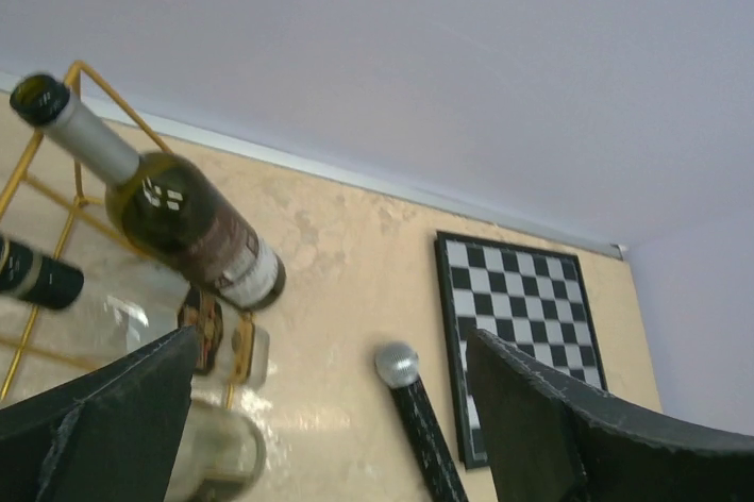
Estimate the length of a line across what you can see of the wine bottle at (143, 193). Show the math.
Physical size ≈ 6.4 cm
Edges: (114, 224), (180, 157)
Size in the image = sqrt((180 - 114)^2 + (224 - 157)^2) = 94 px
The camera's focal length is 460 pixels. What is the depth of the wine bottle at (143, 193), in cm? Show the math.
Distance from the camera = focal length * physical size / size in the image = 460 * 6.4 / 94 = 31.3 cm
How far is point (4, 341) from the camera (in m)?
0.385
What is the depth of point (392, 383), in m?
0.526
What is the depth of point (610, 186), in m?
0.713
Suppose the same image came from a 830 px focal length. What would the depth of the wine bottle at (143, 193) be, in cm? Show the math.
Distance from the camera = focal length * physical size / size in the image = 830 * 6.4 / 94 = 56.5 cm
